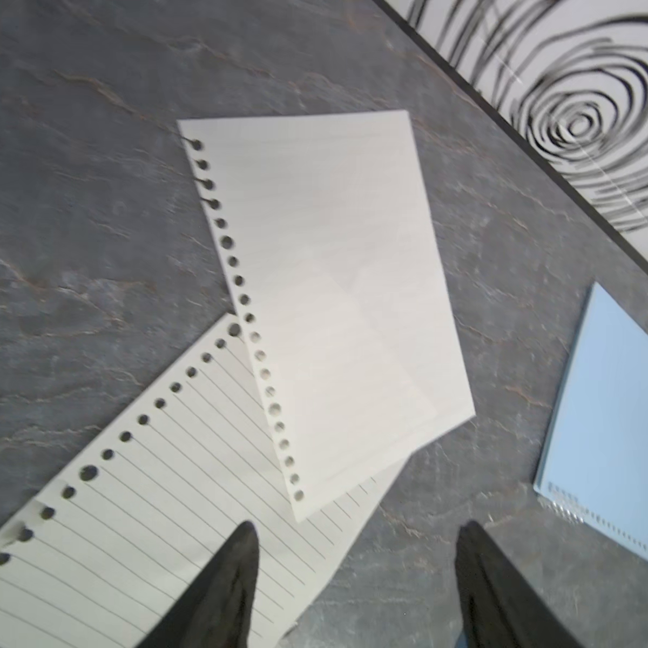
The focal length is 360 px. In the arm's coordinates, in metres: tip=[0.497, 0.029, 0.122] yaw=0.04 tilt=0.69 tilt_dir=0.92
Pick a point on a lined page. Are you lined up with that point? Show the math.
Lined page: at (81, 572)
Spot straight below the gripper: (263, 437)
Error right in the picture ≈ -0.078 m
Error up in the picture ≈ -0.046 m
Picture right, in the arm's axes = (cos(yaw), sin(yaw)) = (cos(0.04), sin(0.04)) = (0.999, 0.040)
Picture up, in the arm's axes = (-sin(yaw), cos(yaw)) = (-0.040, 0.999)
Move = error right × picture right + error up × picture up = -0.078 × (0.999, 0.040) + (-0.046) × (-0.040, 0.999) = (-0.076, -0.049) m
Goal = tip + move = (0.497, 0.029) + (-0.076, -0.049) = (0.421, -0.020) m
Length of the move = √((-0.076)² + (-0.049)²) = 0.090 m
Lined up (within 0.02 m)? 0.090 ≥ 0.02, so no
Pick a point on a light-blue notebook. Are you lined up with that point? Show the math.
Light-blue notebook: at (621, 471)
Spot straight below the gripper: (263, 437)
Error right in the picture ≈ 0.335 m
Error up in the picture ≈ -0.066 m
Picture right, in the arm's axes = (cos(yaw), sin(yaw)) = (cos(0.04), sin(0.04)) = (0.999, 0.040)
Picture up, in the arm's axes = (-sin(yaw), cos(yaw)) = (-0.040, 0.999)
Move = error right × picture right + error up × picture up = 0.335 × (0.999, 0.040) + (-0.066) × (-0.040, 0.999) = (0.337, -0.053) m
Goal = tip + move = (0.497, 0.029) + (0.337, -0.053) = (0.834, -0.024) m
Length of the move = √(0.337² + (-0.053)²) = 0.341 m
Lined up (within 0.02 m)? 0.341 ≥ 0.02, so no
